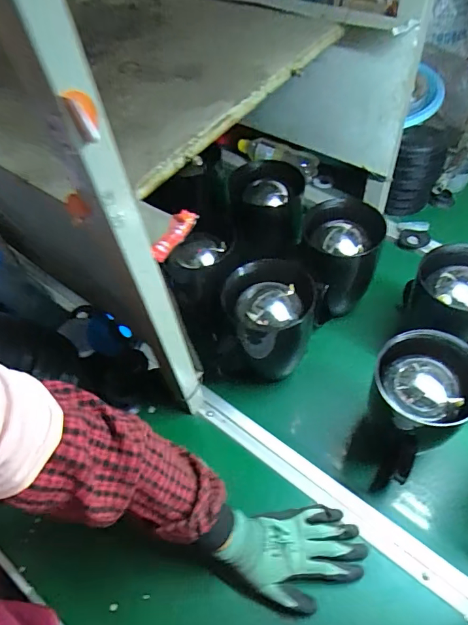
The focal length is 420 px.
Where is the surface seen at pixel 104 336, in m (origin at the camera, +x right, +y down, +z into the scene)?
(-0.216, 0.044, 0.728)

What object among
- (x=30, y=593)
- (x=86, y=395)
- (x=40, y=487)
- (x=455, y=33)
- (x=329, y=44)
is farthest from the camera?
(x=455, y=33)

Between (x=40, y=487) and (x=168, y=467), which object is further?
(x=168, y=467)

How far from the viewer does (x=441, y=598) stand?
0.469 meters

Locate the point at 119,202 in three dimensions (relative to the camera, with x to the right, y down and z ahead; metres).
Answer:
(-0.095, -0.089, 0.374)

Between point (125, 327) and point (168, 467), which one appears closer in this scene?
point (168, 467)

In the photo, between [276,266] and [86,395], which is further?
[276,266]

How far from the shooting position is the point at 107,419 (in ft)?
1.300

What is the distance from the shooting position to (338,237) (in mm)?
663

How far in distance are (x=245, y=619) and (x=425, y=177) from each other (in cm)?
80.1

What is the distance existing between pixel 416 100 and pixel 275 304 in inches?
22.68

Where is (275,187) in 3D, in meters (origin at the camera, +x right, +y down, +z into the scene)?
(0.072, -0.205, 0.733)

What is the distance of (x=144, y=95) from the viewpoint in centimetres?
63.0

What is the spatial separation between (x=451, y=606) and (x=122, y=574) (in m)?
0.422

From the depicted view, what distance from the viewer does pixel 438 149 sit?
2.587 ft

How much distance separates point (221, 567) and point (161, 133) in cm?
56.2

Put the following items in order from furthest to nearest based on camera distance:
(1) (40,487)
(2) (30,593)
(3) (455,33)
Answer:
1. (3) (455,33)
2. (2) (30,593)
3. (1) (40,487)

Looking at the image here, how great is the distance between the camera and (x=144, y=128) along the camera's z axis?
58.3 cm

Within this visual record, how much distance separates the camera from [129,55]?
0.636 meters

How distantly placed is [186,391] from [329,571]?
31.0cm

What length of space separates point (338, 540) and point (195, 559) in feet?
0.632

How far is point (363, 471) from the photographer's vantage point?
0.591 meters

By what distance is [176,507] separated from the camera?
0.436 meters
